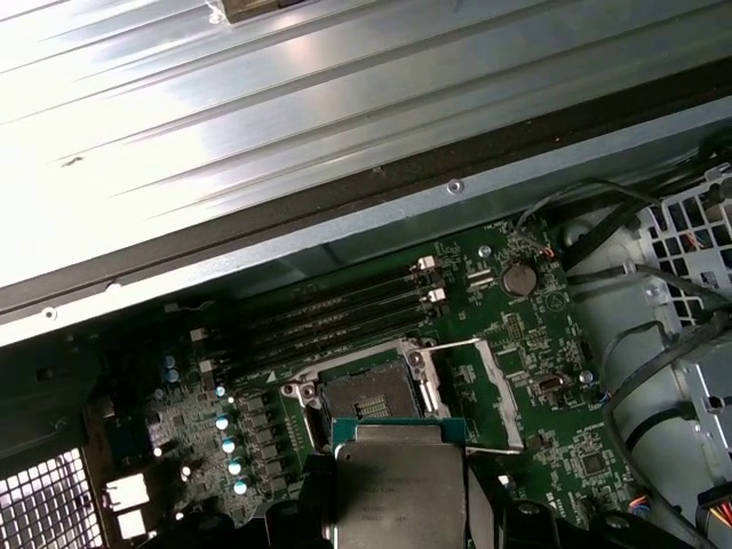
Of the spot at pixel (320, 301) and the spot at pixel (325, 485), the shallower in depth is the spot at pixel (325, 485).
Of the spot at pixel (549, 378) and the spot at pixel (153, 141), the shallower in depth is the spot at pixel (549, 378).
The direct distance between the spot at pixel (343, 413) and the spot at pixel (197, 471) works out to 4.0 inches.
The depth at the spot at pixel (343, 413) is 11.2 inches.
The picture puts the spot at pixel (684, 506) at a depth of 11.3 inches.
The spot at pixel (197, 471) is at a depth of 11.3 inches.
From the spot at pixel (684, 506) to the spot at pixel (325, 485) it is 11.1 inches.
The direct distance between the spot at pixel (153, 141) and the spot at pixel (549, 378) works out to 12.4 inches.
